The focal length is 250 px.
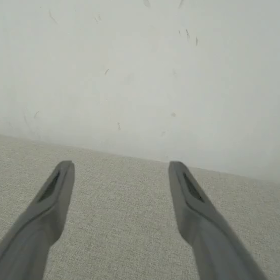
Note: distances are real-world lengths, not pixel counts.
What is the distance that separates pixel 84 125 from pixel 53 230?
21.65 inches

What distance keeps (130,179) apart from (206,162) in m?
0.250

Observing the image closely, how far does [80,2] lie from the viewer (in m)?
0.495

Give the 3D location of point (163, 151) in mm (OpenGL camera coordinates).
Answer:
(55, -26, -589)

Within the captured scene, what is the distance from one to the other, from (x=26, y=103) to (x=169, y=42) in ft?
1.293

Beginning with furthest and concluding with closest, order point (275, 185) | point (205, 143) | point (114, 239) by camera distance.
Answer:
point (205, 143)
point (275, 185)
point (114, 239)

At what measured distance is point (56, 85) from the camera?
588 mm

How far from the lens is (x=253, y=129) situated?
0.513 meters

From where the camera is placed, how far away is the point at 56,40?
54.0 cm

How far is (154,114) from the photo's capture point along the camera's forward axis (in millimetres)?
555

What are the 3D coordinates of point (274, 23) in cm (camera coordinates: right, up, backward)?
(22.1, 19.1, -42.9)

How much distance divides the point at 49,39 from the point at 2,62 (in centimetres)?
15.4

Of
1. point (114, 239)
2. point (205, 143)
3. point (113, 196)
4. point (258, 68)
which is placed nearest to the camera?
point (114, 239)

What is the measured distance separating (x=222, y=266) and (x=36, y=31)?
0.604m

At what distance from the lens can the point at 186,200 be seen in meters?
0.089

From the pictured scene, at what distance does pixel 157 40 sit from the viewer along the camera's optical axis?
0.488m

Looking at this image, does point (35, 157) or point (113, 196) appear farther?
point (35, 157)

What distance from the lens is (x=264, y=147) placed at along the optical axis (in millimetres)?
522

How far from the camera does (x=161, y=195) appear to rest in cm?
34.9

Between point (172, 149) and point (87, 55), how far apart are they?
0.278m

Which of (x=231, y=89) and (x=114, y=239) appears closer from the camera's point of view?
(x=114, y=239)

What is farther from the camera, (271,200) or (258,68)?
(258,68)

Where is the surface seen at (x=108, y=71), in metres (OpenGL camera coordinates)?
(-0.067, 0.147, -0.540)
